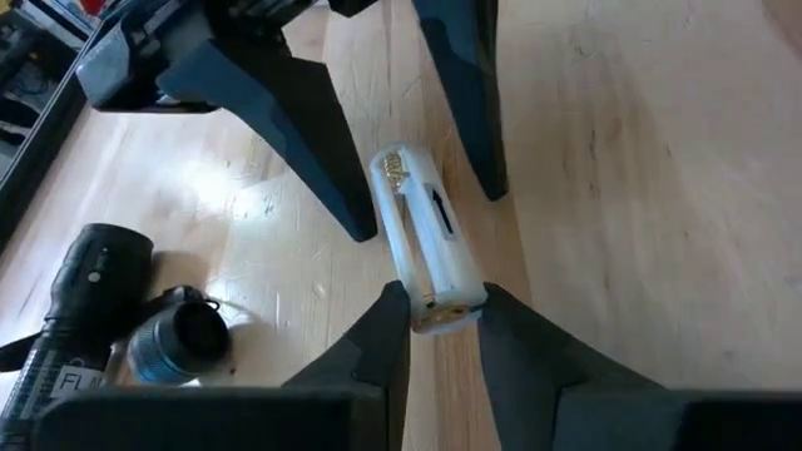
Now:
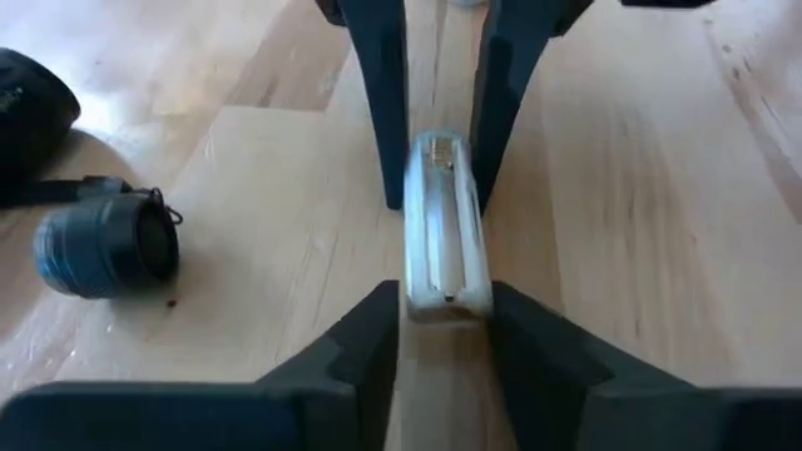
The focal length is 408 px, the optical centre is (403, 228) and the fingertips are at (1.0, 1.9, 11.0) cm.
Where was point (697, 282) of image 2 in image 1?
[675, 203]
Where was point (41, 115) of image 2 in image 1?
[125, 261]
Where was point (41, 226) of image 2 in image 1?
[129, 347]
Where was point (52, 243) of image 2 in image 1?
[134, 359]
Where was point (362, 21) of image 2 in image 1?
[244, 105]
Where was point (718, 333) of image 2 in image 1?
[705, 256]
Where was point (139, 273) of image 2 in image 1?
[190, 361]
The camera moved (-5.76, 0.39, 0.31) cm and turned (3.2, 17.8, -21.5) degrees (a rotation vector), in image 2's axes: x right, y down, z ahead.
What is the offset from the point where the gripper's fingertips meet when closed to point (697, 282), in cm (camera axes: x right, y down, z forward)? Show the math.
Match in image 1: (675, 203)
Lens distortion: small
Without the rotation = (675, 203) rotated by (-3.2, -17.8, 21.5) degrees = (510, 294)
Parallax in x = 510 - 697 = -187 px
Pixels from centre = 510 - 403 = 107 px
Depth = (focal length * move right - pixels from centre * move ahead) / parallax = (408 * (-5.76) - 107 * 0.31) / (-187) = (-2350.08 - 33.17) / (-187) = -2383.25 / (-187) = 12.7 cm
Right of the camera = (x - centre x) * depth / focal length = (697 - 403) * 12.7 / 408 = 9.2 cm
Down from the camera = (y - centre y) * depth / focal length = (282 - 228) * 12.7 / 408 = 1.7 cm
Offset = (right, down, depth) - fingertips = (9.2, 1.7, 12.7) - (1.0, 1.9, 11.0) = (8.2, -0.2, 1.7) cm
Is that point where the fingertips would close? no
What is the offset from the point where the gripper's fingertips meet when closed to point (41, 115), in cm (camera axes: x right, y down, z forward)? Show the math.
Match in image 1: (125, 261)
Lens distortion: small
Without the rotation = (125, 261) rotated by (-3.2, -17.8, 21.5) degrees = (-111, 130)
Parallax in x = -111 - 41 = -152 px
Pixels from centre = -111 - 403 = -514 px
Depth = (focal length * move right - pixels from centre * move ahead) / parallax = (408 * (-5.76) - (-514) * 0.31) / (-152) = (-2350.08 - (-159.34)) / (-152) = -2190.74 / (-152) = 14.4 cm
Right of the camera: about -13.0 cm
Down from the camera: about -4.1 cm
Offset = (right, down, depth) - fingertips = (-13.0, -4.1, 14.4) - (1.0, 1.9, 11.0) = (-14.0, -6.0, 3.4) cm
Is that point where the fingertips would close? no
